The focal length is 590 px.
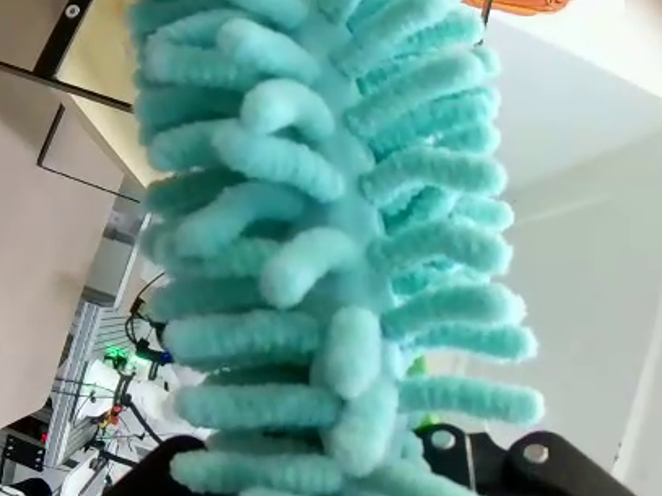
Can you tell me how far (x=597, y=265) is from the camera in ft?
8.931

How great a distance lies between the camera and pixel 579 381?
8.596ft

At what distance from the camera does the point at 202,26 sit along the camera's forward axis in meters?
0.091

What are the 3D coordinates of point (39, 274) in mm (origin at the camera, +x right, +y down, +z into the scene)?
(-421, 41, 779)

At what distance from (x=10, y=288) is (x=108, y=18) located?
0.491 metres

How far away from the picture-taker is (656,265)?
7.689 feet

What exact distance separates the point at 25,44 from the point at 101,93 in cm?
30.1

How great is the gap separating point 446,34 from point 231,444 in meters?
0.080

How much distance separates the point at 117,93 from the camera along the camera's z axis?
12.81 inches

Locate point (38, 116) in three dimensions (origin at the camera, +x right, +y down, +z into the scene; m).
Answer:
(-0.348, -0.154, 0.626)

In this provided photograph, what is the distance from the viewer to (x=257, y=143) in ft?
0.278

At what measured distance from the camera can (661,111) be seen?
2.396 meters

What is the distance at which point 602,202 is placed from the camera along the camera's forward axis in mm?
2797

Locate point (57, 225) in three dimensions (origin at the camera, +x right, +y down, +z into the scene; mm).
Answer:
(-405, -31, 806)

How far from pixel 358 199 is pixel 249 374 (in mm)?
33

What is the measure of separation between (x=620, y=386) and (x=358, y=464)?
8.769 ft

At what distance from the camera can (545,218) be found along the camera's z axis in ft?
10.605

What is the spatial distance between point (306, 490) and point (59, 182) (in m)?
0.795
